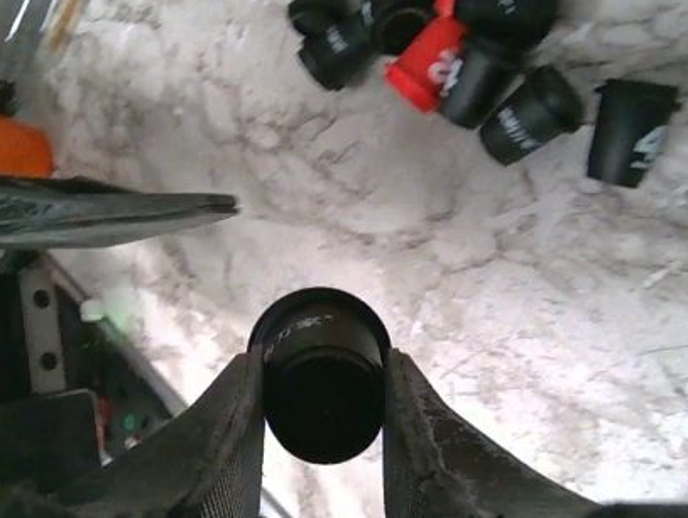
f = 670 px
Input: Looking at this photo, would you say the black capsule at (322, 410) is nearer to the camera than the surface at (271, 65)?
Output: Yes.
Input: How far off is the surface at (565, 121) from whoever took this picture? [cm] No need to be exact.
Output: 30 centimeters.
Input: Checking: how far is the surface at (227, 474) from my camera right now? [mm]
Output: 81 millimeters.
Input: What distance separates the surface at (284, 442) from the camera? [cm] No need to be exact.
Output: 9 centimeters.
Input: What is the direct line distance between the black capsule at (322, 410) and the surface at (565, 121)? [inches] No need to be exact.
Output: 9 inches.
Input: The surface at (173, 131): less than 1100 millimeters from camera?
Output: Yes.
